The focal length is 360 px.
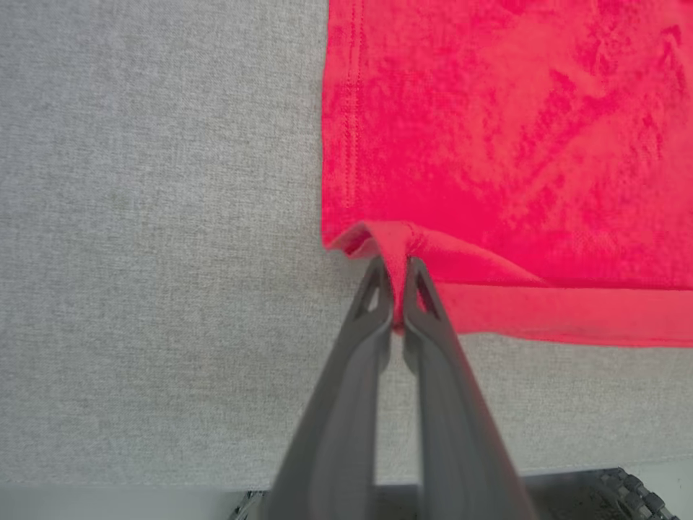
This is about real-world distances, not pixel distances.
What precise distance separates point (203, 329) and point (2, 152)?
12.0cm

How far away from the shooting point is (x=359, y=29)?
0.554ft

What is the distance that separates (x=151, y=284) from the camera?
173 mm

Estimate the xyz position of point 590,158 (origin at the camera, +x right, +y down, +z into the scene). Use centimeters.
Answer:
(13.9, -5.8, 18.2)

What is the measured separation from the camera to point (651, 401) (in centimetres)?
20.3

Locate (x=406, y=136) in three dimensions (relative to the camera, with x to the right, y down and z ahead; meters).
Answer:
(0.030, -0.063, 0.171)

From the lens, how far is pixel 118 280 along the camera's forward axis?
172 millimetres

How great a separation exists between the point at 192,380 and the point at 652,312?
0.25m

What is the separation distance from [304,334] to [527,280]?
11.7 cm

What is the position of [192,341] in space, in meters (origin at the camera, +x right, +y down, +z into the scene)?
(-0.073, 0.039, 0.177)

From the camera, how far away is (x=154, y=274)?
172mm

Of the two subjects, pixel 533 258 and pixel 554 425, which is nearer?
pixel 533 258

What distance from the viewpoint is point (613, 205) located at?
0.18 meters

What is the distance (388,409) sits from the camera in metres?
0.19

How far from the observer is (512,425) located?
0.20 metres

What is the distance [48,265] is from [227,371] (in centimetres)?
9.3

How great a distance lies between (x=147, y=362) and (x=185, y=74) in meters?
0.14

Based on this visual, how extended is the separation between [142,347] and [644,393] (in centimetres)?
29.0

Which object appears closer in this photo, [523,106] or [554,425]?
[523,106]

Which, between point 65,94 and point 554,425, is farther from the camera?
point 554,425

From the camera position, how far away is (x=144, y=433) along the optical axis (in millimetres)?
184
